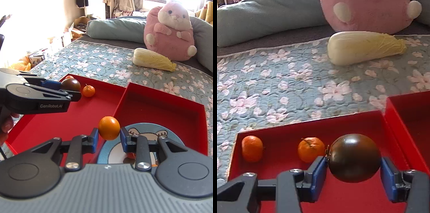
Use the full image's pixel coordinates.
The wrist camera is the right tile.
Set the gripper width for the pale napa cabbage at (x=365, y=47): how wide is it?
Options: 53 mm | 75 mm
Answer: 75 mm
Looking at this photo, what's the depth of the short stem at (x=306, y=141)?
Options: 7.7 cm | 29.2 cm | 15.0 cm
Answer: 29.2 cm
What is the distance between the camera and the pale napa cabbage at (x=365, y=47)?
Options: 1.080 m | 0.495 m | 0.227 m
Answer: 0.495 m
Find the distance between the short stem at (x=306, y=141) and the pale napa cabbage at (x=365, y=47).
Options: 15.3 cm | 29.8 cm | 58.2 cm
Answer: 29.8 cm
